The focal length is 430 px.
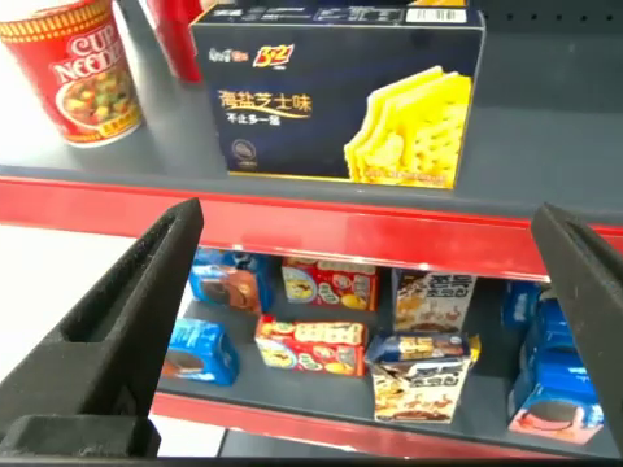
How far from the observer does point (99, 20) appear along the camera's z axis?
29.3cm

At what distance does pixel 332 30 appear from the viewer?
0.220 meters

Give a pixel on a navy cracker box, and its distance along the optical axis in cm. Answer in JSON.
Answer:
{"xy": [339, 97], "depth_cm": 24.5}

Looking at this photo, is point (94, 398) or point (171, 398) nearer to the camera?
point (94, 398)

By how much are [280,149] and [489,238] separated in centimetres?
14.5

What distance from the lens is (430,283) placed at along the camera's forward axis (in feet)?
1.798

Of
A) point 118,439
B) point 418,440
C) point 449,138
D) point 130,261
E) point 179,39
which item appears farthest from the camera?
point 418,440

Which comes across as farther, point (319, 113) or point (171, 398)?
point (171, 398)

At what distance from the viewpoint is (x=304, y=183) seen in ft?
0.939

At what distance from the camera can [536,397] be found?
1.495 ft

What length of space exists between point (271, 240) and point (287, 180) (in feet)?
0.141

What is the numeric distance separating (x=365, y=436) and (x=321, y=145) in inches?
16.88

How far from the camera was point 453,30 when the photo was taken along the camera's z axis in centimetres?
20.8

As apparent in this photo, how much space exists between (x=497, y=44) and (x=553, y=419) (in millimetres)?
419

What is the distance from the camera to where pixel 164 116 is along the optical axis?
1.182 ft

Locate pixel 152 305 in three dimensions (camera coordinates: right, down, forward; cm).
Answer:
(-3.6, 1.6, 9.7)

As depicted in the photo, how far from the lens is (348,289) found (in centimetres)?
63.6

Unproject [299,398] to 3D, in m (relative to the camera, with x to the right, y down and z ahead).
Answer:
(-0.016, 0.225, 0.576)
